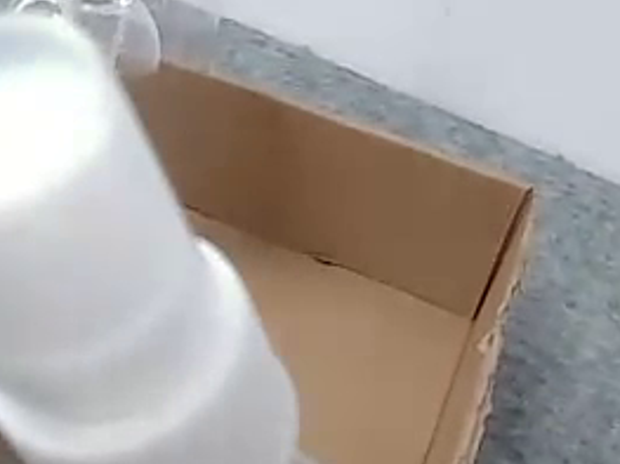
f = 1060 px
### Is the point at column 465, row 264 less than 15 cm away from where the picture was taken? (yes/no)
no

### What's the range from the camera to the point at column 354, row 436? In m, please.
0.298 m

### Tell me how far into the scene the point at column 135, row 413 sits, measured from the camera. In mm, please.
77 mm

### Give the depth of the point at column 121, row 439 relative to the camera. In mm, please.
78 mm

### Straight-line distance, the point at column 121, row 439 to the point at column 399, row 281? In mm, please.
284 mm

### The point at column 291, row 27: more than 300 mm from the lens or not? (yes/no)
yes

